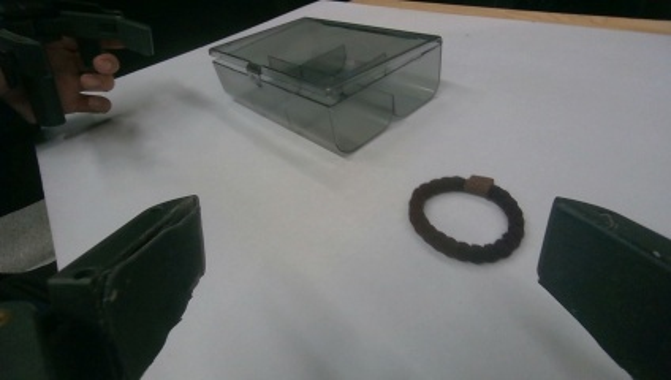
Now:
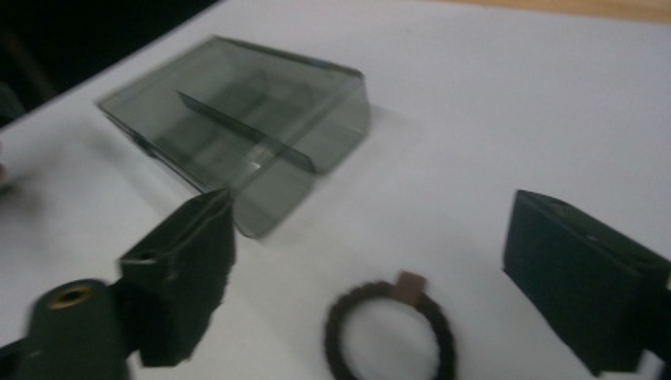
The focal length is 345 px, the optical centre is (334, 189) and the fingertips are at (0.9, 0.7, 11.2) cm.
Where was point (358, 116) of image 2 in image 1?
[432, 73]
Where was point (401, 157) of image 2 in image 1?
[465, 110]
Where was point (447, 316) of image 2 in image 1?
[516, 199]
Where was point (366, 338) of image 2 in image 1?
[443, 215]
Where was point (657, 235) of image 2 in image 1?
out of view
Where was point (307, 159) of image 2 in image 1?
[391, 96]
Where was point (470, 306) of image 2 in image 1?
[534, 196]
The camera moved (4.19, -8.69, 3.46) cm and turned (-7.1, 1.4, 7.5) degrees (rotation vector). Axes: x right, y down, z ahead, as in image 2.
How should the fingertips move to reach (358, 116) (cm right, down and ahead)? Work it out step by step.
Match in image 1: (432, 73)
Lens distortion: small
Without the rotation = (432, 73) rotated by (7.1, -1.4, -7.5) degrees = (408, 12)
Shift in y = 12 - 116 = -104 px
Pixels from centre = 12 - 189 = -177 px
Depth = (focal length · move down - pixels from centre · move ahead) / shift = (345 · (-8.69) - (-177) · 3.46) / (-104) = (-2998.05 - (-612.42)) / (-104) = -2385.63 / (-104) = 22.9 cm
Right of the camera = (x - centre x) · depth / focal length = (358 - 334) · 22.9 / 345 = 1.6 cm
Down from the camera = (y - centre y) · depth / focal length = (116 - 189) · 22.9 / 345 = -4.8 cm
Offset = (right, down, depth) - fingertips = (1.6, -4.8, 22.9) - (0.9, 0.7, 11.2) = (0.7, -5.5, 11.7) cm
Between the fingers? no
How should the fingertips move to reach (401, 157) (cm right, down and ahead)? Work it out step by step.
Match in image 1: (465, 110)
Lens distortion: small
Without the rotation = (465, 110) rotated by (7.1, -1.4, -7.5) degrees = (446, 48)
Shift in y = 48 - 157 = -109 px
Pixels from centre = 48 - 189 = -141 px
Depth = (focal length · move down - pixels from centre · move ahead) / shift = (345 · (-8.69) - (-141) · 3.46) / (-109) = (-2998.05 - (-487.86)) / (-109) = -2510.19 / (-109) = 23.0 cm
Right of the camera = (x - centre x) · depth / focal length = (401 - 334) · 23.0 / 345 = 4.5 cm
Down from the camera = (y - centre y) · depth / focal length = (157 - 189) · 23.0 / 345 = -2.1 cm
Offset = (right, down, depth) - fingertips = (4.5, -2.1, 23.0) - (0.9, 0.7, 11.2) = (3.6, -2.8, 11.8) cm
Between the fingers? no
